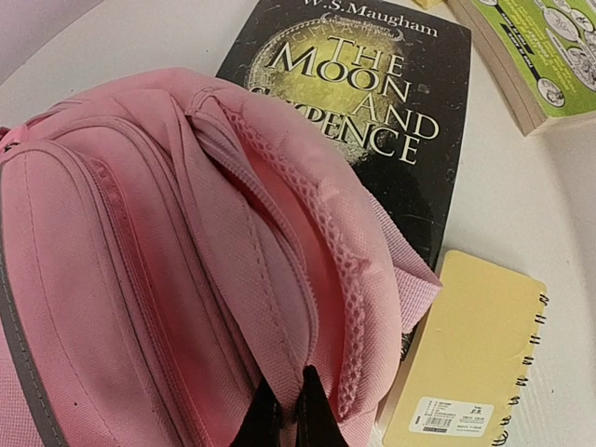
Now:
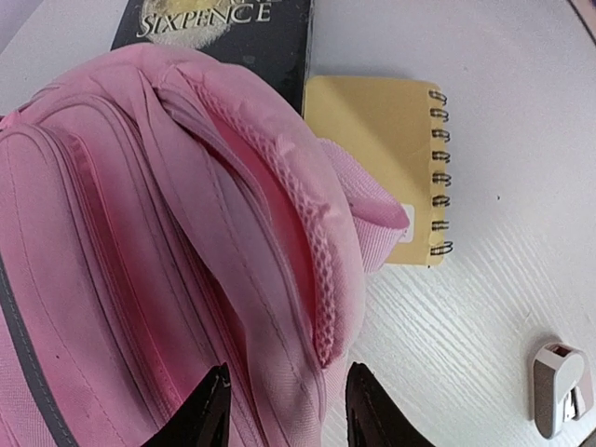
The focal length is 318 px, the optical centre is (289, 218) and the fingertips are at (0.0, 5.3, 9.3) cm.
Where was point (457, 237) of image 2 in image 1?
[512, 431]
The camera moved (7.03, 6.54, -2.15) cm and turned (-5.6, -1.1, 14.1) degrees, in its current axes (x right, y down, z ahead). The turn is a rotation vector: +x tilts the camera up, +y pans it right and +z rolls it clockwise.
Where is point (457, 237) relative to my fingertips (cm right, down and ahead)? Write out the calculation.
Same point in image 1: (512, 431)
Lens distortion: too large to triangulate
Depth: about 16.4 cm
Right of the camera: about 9.6 cm
Down from the camera: about 1.1 cm
From the fingertips = (right, down, depth) - fingertips = (9.6, 1.1, 16.4) - (0.0, 5.3, 9.3) = (9.6, -4.2, 7.1) cm
Would the fingertips close on that exact spot? no
